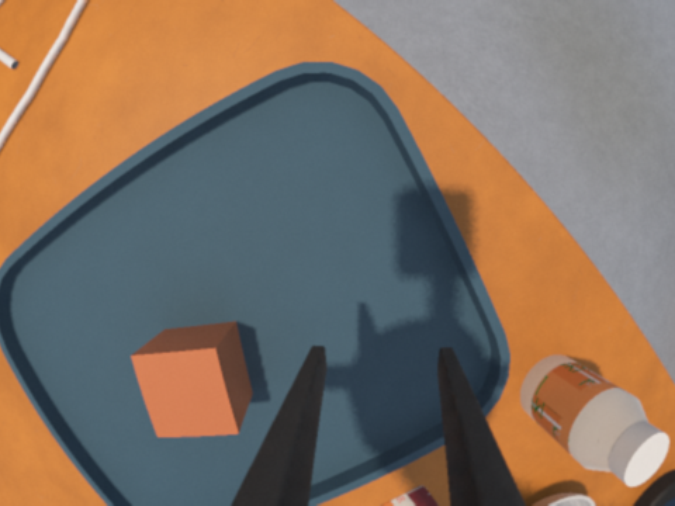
What's the z-distance of point x=557, y=460 from the camera? I need it in mm. Reply in plain English.
Looking through the camera, point x=557, y=460 is about 217 mm away.
Let me know the depth of the tray seen at x=270, y=253. I need it in mm. Reply in plain English.
The camera sees the tray seen at x=270, y=253 at a depth of 191 mm.
What's the depth of the block seen at x=194, y=380 in this frame? I need it in mm. Reply in plain English.
Looking through the camera, the block seen at x=194, y=380 is about 153 mm away.
What's the distance to the bottle seen at x=594, y=419 from the camera position? I need it in mm. Reply in plain English.
Judging by eye, the bottle seen at x=594, y=419 is 141 mm from the camera.
Which of these two is further from the camera: point x=27, y=259, point x=672, y=103? Reply in plain English.
Comparing point x=27, y=259 with point x=672, y=103, the object at greater depth is point x=672, y=103.
Is point x=235, y=354 out past 100 mm from the camera? Yes or no?
yes
Give me the range from the camera to point x=56, y=190. I need it in mm. Reply in plain English.
Seen from the camera, point x=56, y=190 lies at a depth of 185 mm.
How far is the tray seen at x=270, y=253 located from the bottle seen at x=594, y=419? I need it in mm. Reply in plain English.
The estimated distance from the bottle seen at x=594, y=419 to the tray seen at x=270, y=253 is 180 mm.
